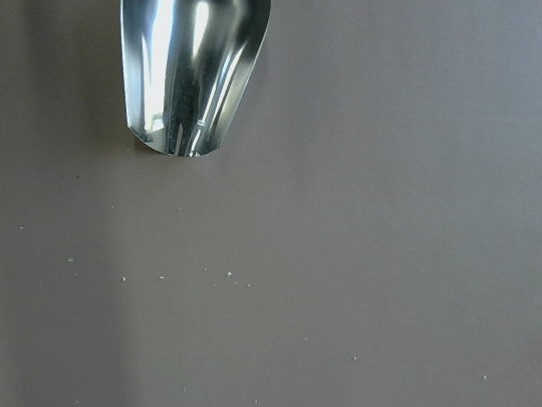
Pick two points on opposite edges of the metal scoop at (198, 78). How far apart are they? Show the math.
Real span ~ 8.3 cm
Edges: (124, 78), (248, 78)
Span in pixels = 248 - 124 = 124 px
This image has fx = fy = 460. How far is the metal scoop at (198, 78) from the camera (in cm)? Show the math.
Distance from the camera = focal length * real span / span in pixels = 460 * 8.3 / 124 = 30.8 cm
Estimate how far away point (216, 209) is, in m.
0.35
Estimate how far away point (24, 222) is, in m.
0.35
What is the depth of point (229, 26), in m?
0.31
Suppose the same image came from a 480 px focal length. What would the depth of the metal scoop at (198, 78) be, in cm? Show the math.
Distance from the camera = focal length * real span / span in pixels = 480 * 8.3 / 124 = 32.1 cm
